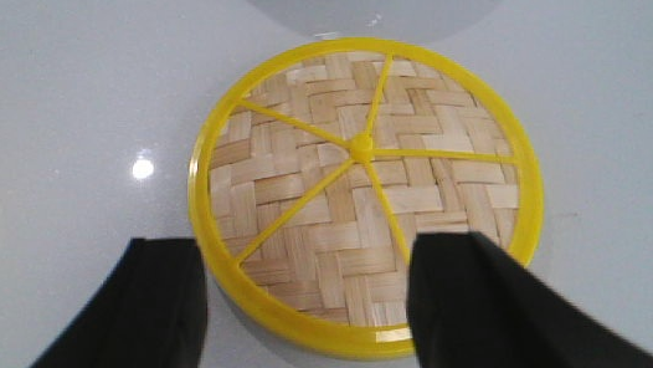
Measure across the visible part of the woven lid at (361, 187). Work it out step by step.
True size ≈ 22.1 cm
Opposite edges: (227, 292), (489, 88)
Size in the image = √((489 - 227)² + (292 - 88)²) = 332 px
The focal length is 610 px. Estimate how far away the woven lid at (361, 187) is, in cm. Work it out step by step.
Distance from the camera = focal length × true size / size in the image = 610 × 22.1 / 332 = 40.6 cm
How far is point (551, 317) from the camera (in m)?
0.080
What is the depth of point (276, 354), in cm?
35.1
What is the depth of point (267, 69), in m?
0.438
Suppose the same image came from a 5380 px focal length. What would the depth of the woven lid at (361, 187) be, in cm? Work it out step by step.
Distance from the camera = focal length × true size / size in the image = 5380 × 22.1 / 332 = 358.1 cm
